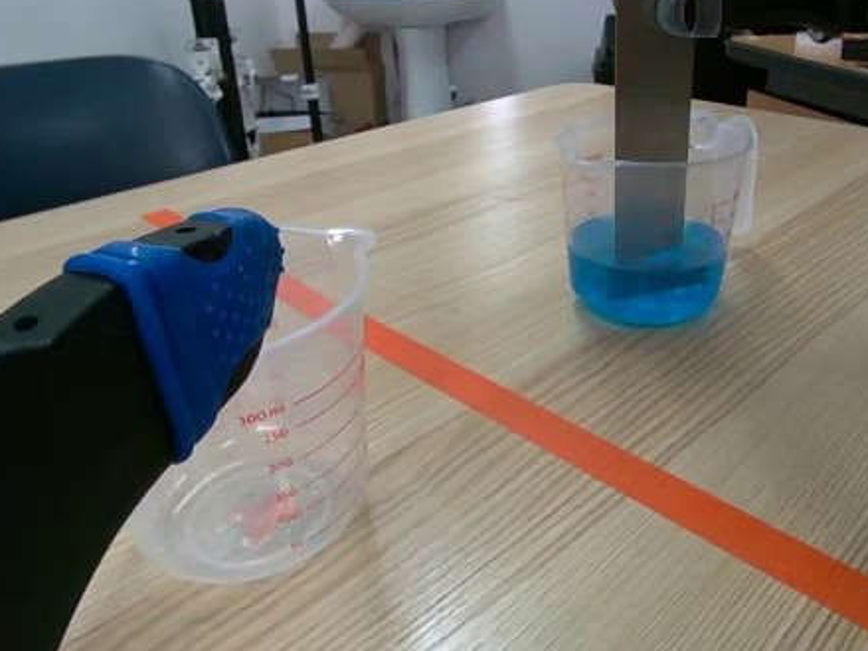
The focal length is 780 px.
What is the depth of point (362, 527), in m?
0.255
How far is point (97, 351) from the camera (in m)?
0.076
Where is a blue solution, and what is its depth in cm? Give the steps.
Pixel: (667, 287)
Endpoints: (571, 267), (723, 277)
Apparent span = √((723 - 571)² + (277 - 267)²) = 152 px
True span ≈ 7.3 cm
Depth = focal length · true span / apparent span = 780 · 7.3 / 152 = 37.5 cm
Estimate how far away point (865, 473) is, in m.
0.276
